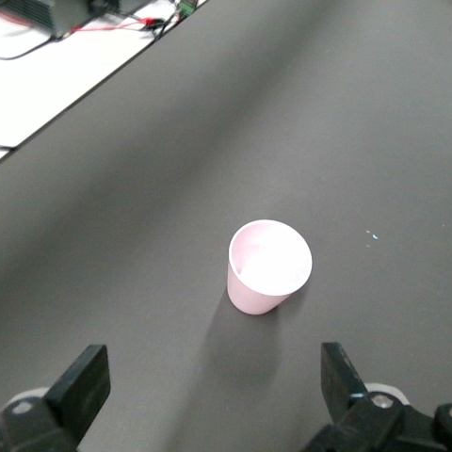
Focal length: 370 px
Query: The pink cup at 267,267, left or right of the fingertips, and how much?
(A) left by 4cm
(B) right by 4cm
Result: B
Query: What's the along-axis gap between the gripper tips and the pink cup at 267,267?
(A) 48cm
(B) 23cm
Result: B
